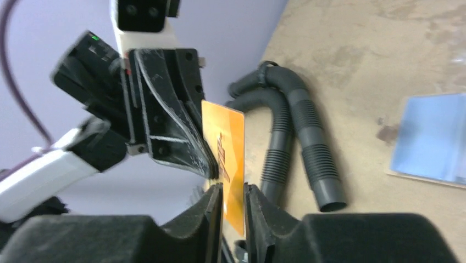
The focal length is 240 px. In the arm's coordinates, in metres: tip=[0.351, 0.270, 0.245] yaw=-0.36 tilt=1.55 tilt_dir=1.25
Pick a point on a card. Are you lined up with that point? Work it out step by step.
Card: pixel (226, 137)
Spot straight below the gripper: (426, 256)
Gap right in the picture ≈ 0.014 m (measured parallel to the ground, though from here the point appears left of the landing spot)
Gap up in the picture ≈ 0.029 m
Picture right, in the arm's axes = (cos(yaw), sin(yaw)) = (cos(-0.36), sin(-0.36)) = (0.936, -0.352)
Picture up, in the arm's axes = (-sin(yaw), cos(yaw)) = (0.352, 0.936)
Move = gap right * picture right + gap up * picture up = 0.014 * (0.936, -0.352) + 0.029 * (0.352, 0.936) = (0.023, 0.022) m
Goal = tip + move = (0.351, 0.270) + (0.023, 0.022) = (0.374, 0.292) m
Distance to move = sqrt(0.023^2 + 0.022^2) = 0.032 m
Lined up (within 0.02 m)? 0.032 >= 0.02, so no
